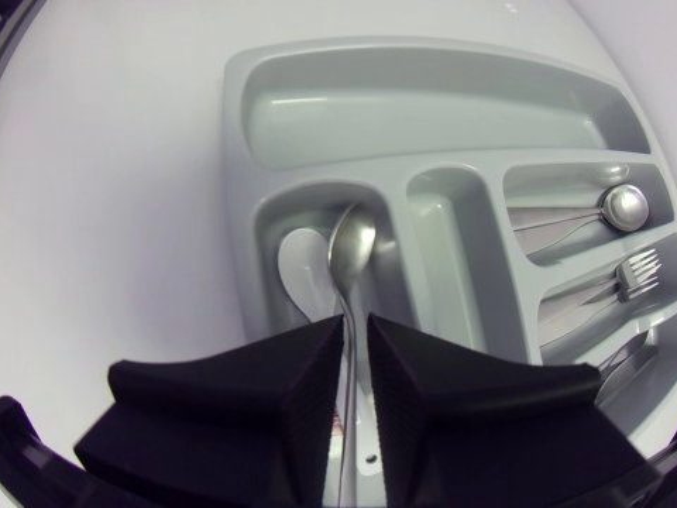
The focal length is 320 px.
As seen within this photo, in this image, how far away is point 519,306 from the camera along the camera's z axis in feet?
0.419

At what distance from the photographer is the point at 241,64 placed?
0.146 meters

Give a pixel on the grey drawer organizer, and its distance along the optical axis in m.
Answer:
(413, 64), 0.167 m

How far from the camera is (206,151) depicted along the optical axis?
16.6cm

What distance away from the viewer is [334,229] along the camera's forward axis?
13.5 cm

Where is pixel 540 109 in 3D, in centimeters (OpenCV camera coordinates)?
(17.7, -12.7, 22.0)

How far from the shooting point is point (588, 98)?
20.6cm

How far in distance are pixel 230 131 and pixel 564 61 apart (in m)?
0.395

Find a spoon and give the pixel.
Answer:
(350, 254)

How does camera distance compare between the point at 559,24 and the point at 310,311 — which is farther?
the point at 559,24

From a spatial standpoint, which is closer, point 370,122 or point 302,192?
point 302,192

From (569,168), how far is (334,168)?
0.147 m

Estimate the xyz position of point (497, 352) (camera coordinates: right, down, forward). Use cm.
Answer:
(7.9, 5.1, 14.2)

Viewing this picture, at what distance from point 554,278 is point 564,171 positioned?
0.079m

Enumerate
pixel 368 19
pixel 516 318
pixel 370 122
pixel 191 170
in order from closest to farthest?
pixel 516 318
pixel 191 170
pixel 370 122
pixel 368 19

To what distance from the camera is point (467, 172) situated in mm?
140

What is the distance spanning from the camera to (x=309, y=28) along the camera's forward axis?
200 millimetres

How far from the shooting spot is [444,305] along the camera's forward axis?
157 millimetres

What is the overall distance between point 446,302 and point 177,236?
0.474 feet
